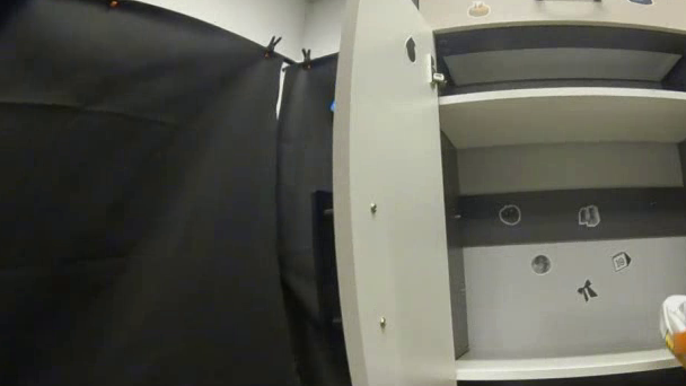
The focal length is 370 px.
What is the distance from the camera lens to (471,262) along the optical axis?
656 millimetres

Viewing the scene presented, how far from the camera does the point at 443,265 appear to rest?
0.427 metres

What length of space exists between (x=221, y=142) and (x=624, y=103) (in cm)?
91.2

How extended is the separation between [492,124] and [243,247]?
2.283 ft

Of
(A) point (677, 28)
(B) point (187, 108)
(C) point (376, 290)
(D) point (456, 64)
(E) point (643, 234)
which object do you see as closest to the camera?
(C) point (376, 290)

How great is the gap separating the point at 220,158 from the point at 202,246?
261 mm

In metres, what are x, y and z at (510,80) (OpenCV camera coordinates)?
(0.345, -0.305, 0.721)

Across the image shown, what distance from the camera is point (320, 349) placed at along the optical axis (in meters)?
0.894

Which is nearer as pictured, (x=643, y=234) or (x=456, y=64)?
(x=643, y=234)

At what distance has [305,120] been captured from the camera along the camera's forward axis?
3.432 feet

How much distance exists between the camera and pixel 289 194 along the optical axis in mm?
1002

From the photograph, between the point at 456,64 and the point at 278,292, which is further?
the point at 278,292

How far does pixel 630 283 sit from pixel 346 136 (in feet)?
2.072

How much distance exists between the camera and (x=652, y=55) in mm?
479

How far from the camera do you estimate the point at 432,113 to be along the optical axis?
484mm

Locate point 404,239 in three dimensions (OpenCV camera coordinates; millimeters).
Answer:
(57, 49, 329)

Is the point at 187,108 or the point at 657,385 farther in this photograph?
the point at 187,108

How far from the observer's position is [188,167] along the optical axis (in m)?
0.871

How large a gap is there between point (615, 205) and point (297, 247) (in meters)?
0.777

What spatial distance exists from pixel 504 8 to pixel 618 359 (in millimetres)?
690

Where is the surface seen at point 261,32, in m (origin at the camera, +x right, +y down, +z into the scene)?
(-0.315, -0.608, 1.078)

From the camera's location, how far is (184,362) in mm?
728

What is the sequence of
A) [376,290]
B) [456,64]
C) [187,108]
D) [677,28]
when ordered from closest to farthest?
[376,290]
[677,28]
[456,64]
[187,108]
